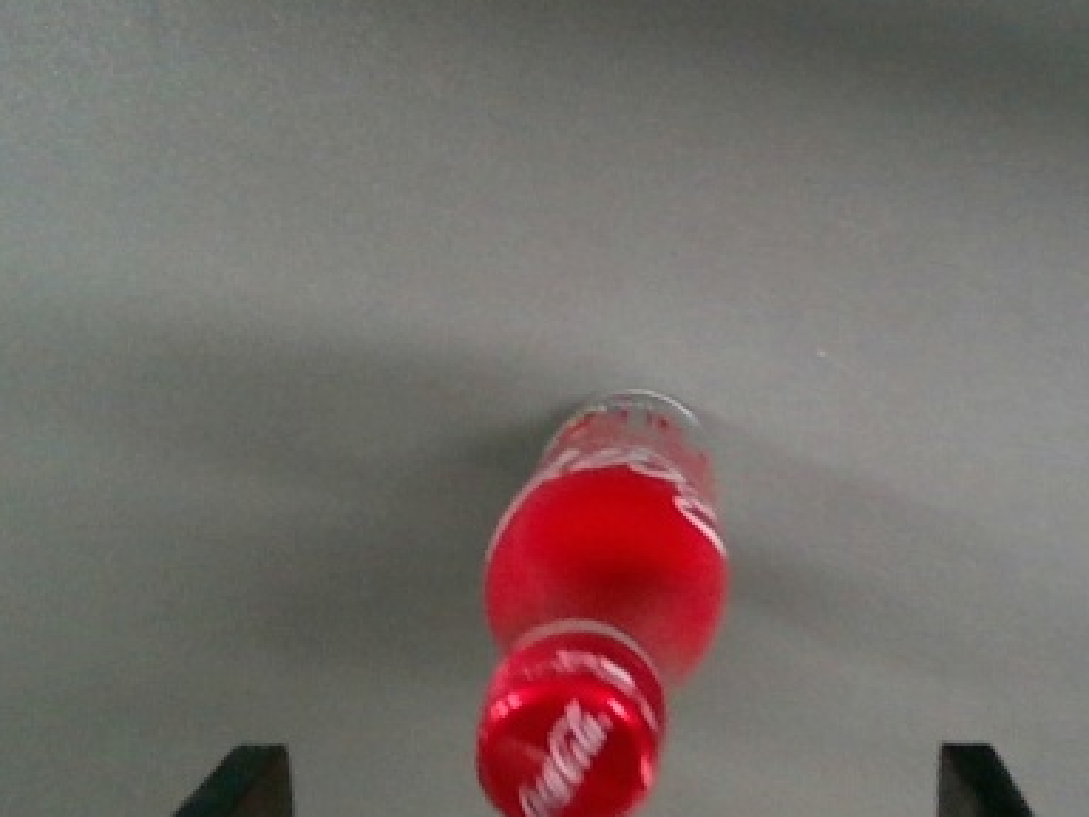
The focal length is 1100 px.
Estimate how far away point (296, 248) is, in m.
0.316
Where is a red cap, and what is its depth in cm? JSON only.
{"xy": [574, 713], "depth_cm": 15.4}
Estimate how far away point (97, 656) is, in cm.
33.6
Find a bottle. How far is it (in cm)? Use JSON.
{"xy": [605, 585], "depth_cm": 20.0}
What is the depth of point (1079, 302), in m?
0.318
